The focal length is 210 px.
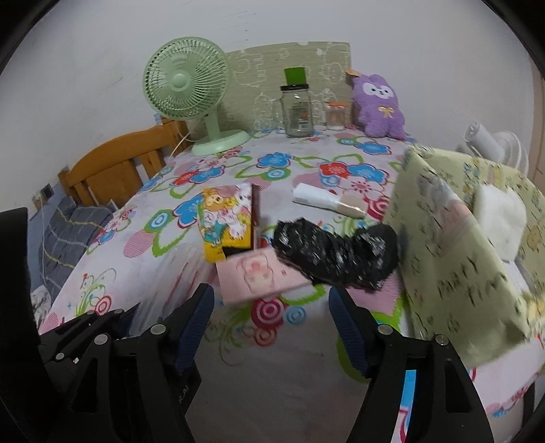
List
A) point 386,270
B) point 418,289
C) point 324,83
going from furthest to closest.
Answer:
point 324,83 > point 386,270 > point 418,289

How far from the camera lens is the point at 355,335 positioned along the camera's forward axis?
71 mm

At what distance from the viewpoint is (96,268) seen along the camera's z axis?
0.234 meters

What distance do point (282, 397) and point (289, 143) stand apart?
48.9cm

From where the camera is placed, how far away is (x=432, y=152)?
0.428 feet

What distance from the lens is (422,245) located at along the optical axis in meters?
0.113

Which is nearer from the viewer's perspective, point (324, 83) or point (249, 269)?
point (249, 269)

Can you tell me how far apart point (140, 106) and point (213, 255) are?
0.768m

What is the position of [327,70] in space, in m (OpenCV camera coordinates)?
(0.171, -0.493, 0.477)

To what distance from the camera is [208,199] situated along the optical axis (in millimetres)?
184

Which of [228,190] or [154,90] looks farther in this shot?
[154,90]

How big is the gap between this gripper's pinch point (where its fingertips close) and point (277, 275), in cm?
4.0

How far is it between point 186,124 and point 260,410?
2.569 ft

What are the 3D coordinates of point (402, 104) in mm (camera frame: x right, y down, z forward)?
(434, -427, 495)

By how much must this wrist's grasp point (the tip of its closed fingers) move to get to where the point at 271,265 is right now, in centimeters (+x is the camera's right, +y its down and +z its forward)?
(0.0, -1.0, 4.3)

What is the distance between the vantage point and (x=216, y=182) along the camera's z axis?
0.366m

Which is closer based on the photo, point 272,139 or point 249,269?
point 249,269

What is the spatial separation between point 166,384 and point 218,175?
38.2cm

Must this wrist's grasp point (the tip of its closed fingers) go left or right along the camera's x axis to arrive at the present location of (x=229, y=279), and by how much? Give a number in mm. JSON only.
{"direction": "left", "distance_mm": 36}

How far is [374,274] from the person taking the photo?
149 mm

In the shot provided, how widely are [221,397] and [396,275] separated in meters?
0.177

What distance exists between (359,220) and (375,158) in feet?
0.683

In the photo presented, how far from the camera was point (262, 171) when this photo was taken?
14.44 inches

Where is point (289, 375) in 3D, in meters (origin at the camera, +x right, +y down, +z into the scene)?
(0.012, 0.098, 0.120)

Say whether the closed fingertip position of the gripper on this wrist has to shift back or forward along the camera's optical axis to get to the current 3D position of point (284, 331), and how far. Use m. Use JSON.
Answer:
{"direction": "forward", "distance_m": 0.019}

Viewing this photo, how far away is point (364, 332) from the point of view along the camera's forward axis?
0.068m

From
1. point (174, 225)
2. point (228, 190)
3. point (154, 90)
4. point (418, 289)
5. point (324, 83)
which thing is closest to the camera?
point (418, 289)
